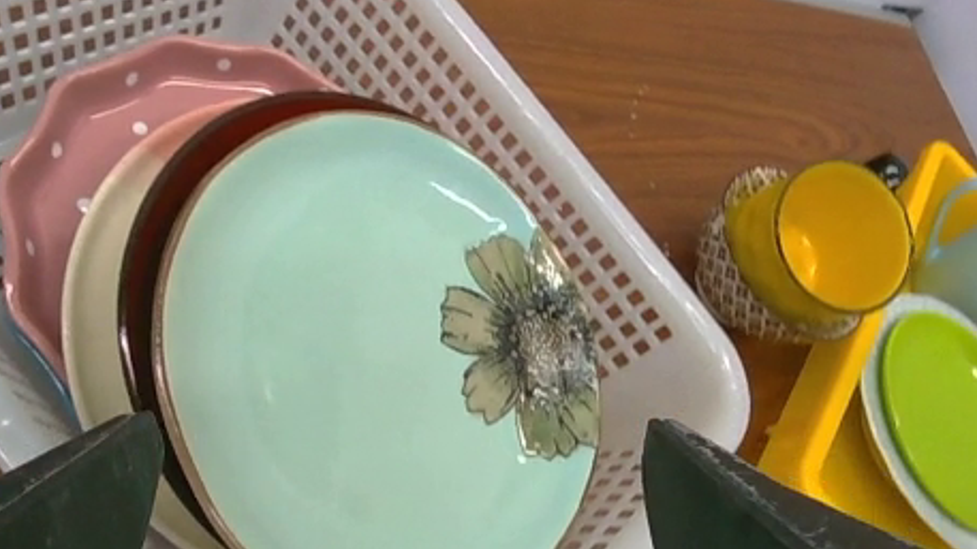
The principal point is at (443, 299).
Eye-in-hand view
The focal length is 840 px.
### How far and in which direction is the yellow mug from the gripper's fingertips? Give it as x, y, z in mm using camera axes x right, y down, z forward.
[238, -60, 355]

